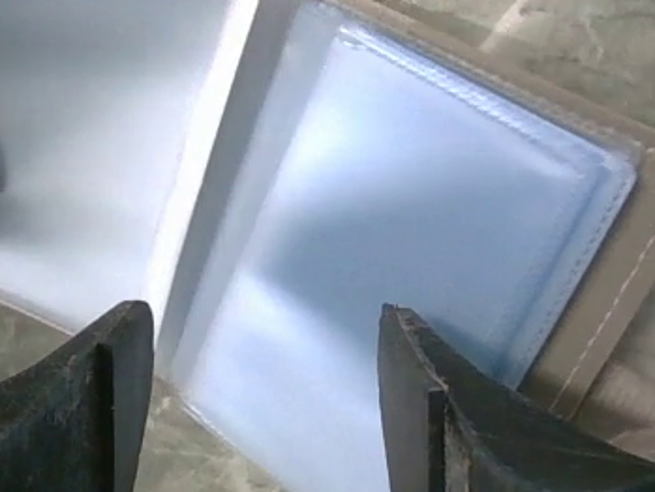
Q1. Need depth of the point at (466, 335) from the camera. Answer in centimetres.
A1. 16.3 cm

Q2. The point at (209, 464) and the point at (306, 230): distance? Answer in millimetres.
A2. 74 mm

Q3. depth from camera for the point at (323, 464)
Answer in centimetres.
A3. 18.9 cm

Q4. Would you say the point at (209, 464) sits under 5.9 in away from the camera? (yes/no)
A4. no

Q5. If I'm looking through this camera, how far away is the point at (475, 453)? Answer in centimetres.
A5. 7.9 cm

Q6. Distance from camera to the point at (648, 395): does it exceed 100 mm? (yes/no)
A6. yes

